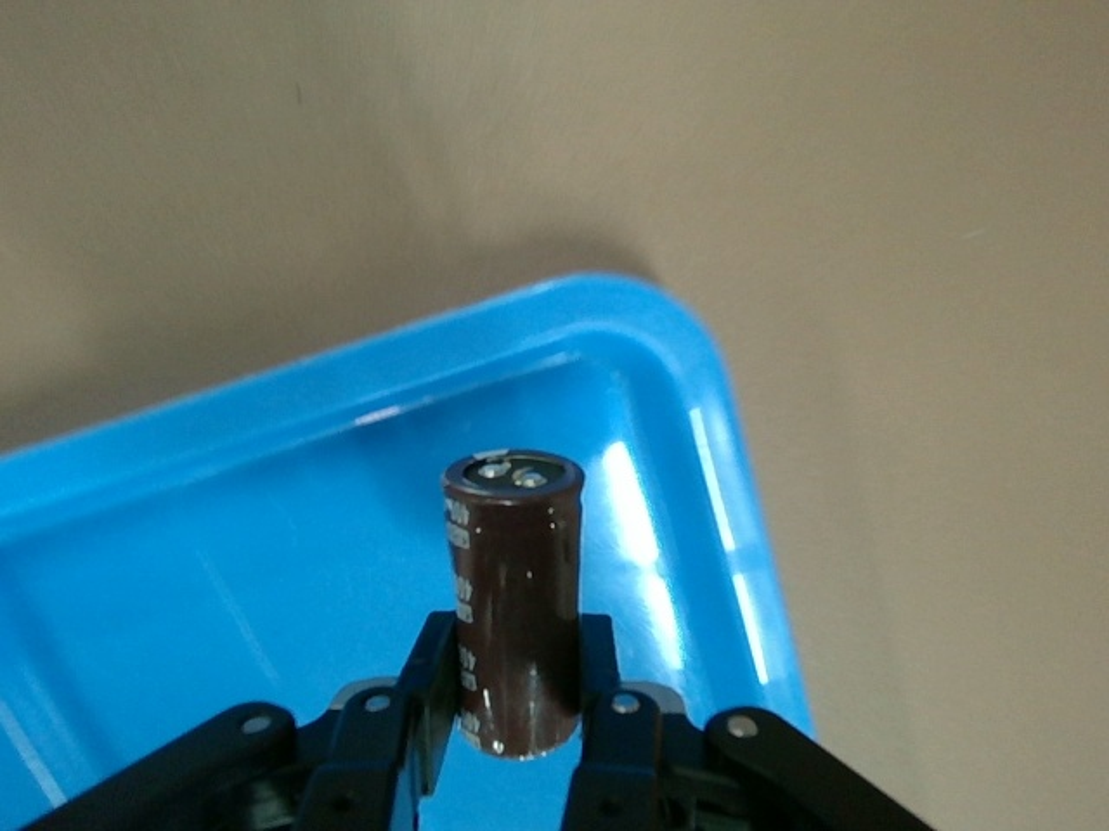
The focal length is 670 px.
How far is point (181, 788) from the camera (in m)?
0.09
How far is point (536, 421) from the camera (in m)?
0.20
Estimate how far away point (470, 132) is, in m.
0.18
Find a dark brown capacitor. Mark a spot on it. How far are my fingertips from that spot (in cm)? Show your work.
Where the fingertips would meet: at (517, 676), depth: about 16.4 cm
Dark brown capacitor: at (513, 501), depth: about 12.8 cm
Forward = object depth - fingertip depth = 12.8 - 16.4 = -3.6 cm
Right of the fingertips: about 0.1 cm
Down from the fingertips: about -4.7 cm
Distance = sqrt(forward^2 + right^2 + down^2) = sqrt((-3.6)^2 + 0.1^2 + (-4.7)^2) = 5.9 cm
